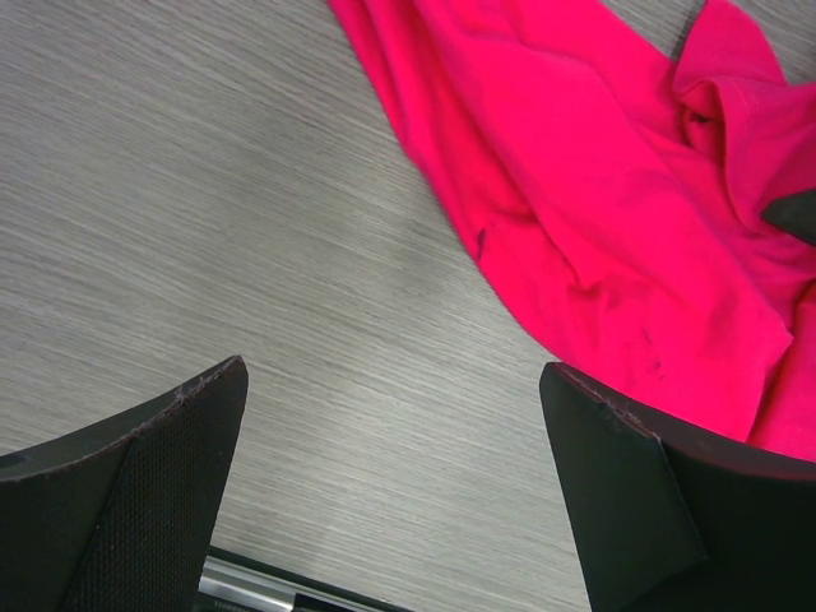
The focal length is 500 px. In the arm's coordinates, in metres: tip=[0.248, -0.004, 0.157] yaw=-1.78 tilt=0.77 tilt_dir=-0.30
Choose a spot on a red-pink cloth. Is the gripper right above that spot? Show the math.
Red-pink cloth: at (604, 172)
Going straight down, the gripper lands at: (379, 313)
Gap right in the image ≈ 0.123 m
Gap up in the image ≈ 0.079 m
Image right, in the arm's axes = (cos(yaw), sin(yaw)) = (cos(-1.78), sin(-1.78)) = (-0.208, -0.978)
Image up, in the arm's axes = (-sin(yaw), cos(yaw)) = (0.978, -0.208)
Move = gap right × image right + gap up × image up = 0.123 × (-0.208, -0.978) + 0.079 × (0.978, -0.208) = (0.052, -0.137) m
Goal = tip + move = (0.248, -0.004) + (0.052, -0.137) = (0.300, -0.141) m
Distance to move = √(0.052² + (-0.137)²) = 0.147 m
Lined up (within 0.02 m)? 0.147 ≥ 0.02, so no
